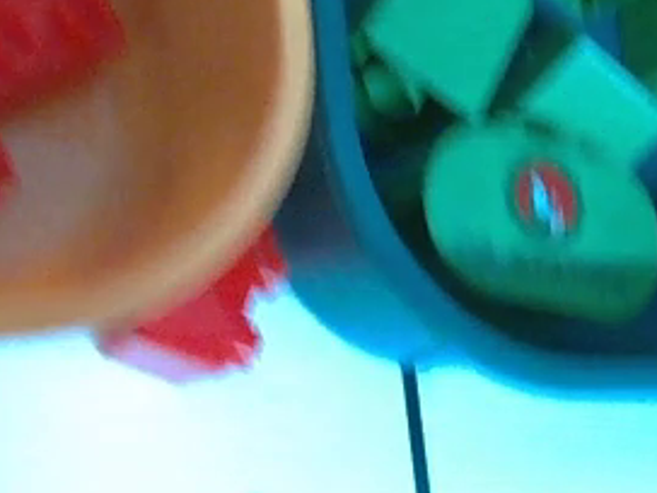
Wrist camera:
- Please estimate how far the surface at (537, 102) lies from the surface at (356, 182). In mm, please.
= 91
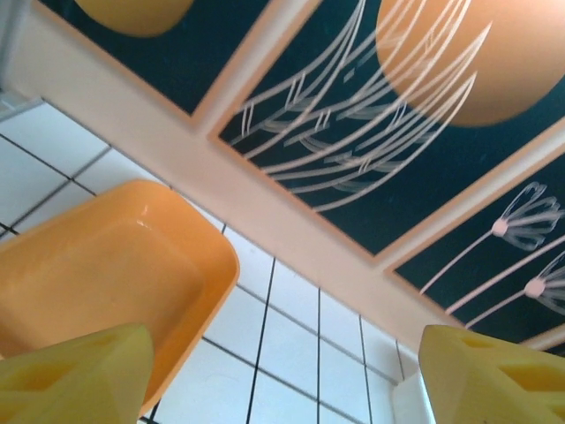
- Please estimate how far the surface at (399, 218) lies from the surface at (471, 256). In mm, please.
= 139
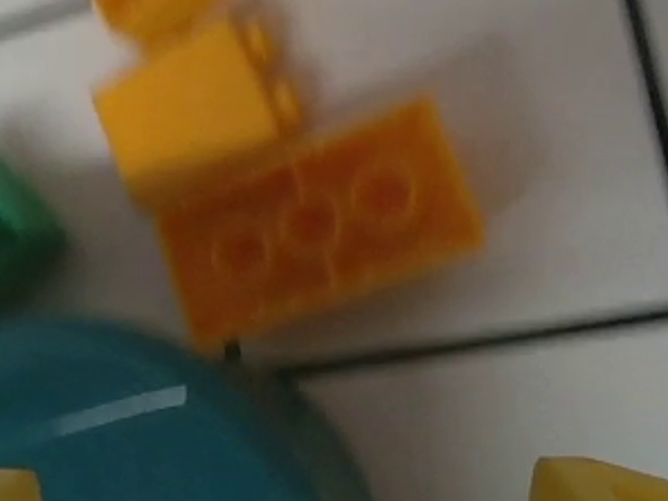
- Please estimate how far the surface at (412, 499) lies from the surface at (639, 389). In mm, please.
= 52
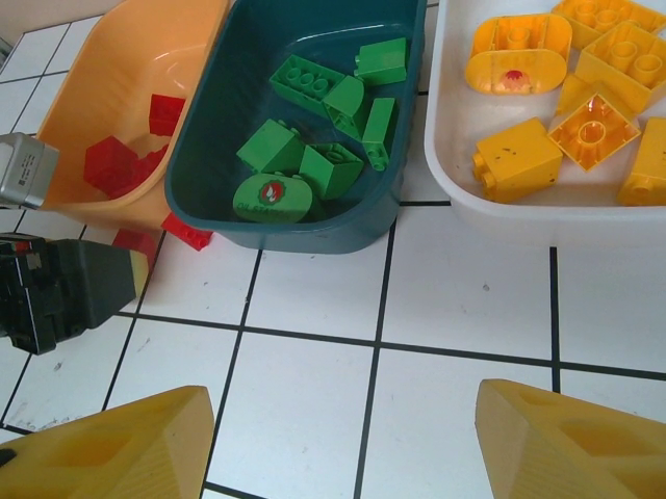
- Please estimate how far the surface at (304, 482) lies from the surface at (626, 177). In mm, please.
= 251
